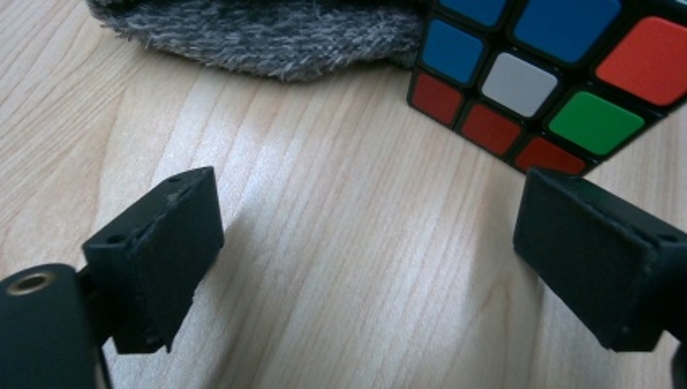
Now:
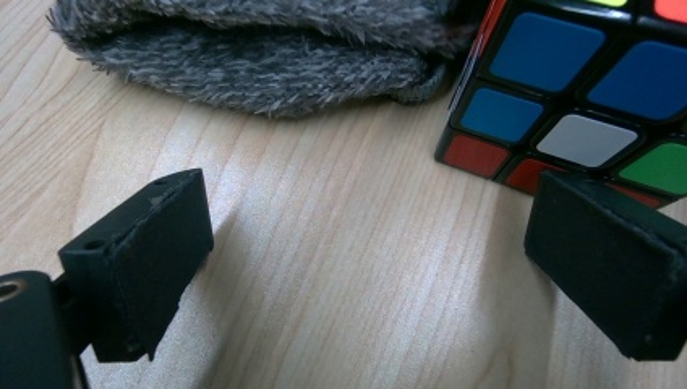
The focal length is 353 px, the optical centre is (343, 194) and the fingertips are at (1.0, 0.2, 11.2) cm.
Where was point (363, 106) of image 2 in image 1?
[370, 69]
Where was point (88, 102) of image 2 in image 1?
[110, 71]
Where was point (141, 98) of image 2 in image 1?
[161, 65]
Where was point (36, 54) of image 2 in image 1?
[60, 29]
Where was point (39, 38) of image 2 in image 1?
[63, 14]
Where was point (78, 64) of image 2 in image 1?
[102, 32]
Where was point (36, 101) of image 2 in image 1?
[61, 71]
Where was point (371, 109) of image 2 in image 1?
[377, 72]
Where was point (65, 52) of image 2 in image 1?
[89, 25]
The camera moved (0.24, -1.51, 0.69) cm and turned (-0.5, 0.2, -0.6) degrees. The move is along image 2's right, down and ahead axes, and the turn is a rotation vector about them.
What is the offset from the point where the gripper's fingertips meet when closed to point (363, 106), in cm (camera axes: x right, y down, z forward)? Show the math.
Same point in image 1: (370, 69)
Lens distortion: small
Corrected for the turn = (370, 69) rotated by (0.5, -0.2, 0.6) degrees = (370, 66)
Parallax in y = 66 − 106 = -40 px
Pixels from centre = 66 − 194 = -128 px
Depth = (focal length × move down − pixels from centre × move ahead) ÷ parallax = (353 × (-1.51) − (-128) × 0.69) ÷ (-40) = (-533.03 − (-88.32)) ÷ (-40) = -444.71 ÷ (-40) = 11.1 cm
Right of the camera = (x − centre x) × depth ÷ focal length = (363 − 343) × 11.1 ÷ 353 = 0.6 cm
Down from the camera = (y − centre y) × depth ÷ focal length = (106 − 194) × 11.1 ÷ 353 = -2.8 cm
From the fingertips = (right, down, depth) − fingertips = (0.6, -2.8, 11.1) − (1.0, 0.2, 11.2) = (-0.4, -3.0, -0.1) cm
If I closed now, would that point be between the fingertips? no
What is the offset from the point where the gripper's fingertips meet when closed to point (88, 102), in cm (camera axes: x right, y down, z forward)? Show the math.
Same point in image 1: (110, 71)
Lens distortion: small
Corrected for the turn = (110, 71) rotated by (0.5, -0.2, 0.6) degrees = (109, 65)
Parallax in y = 65 − 102 = -37 px
Pixels from centre = 65 − 194 = -129 px
Depth = (focal length × move down − pixels from centre × move ahead) ÷ parallax = (353 × (-1.51) − (-129) × 0.69) ÷ (-37) = (-533.03 − (-89.01)) ÷ (-37) = -444.02 ÷ (-37) = 12.0 cm
Right of the camera ≈ -8.8 cm
Down from the camera ≈ -3.2 cm
From the fingertips = (right, down, depth) − fingertips = (-8.8, -3.2, 12.0) − (1.0, 0.2, 11.2) = (-9.8, -3.4, 0.8) cm
If I closed now, would that point be between the fingertips? no
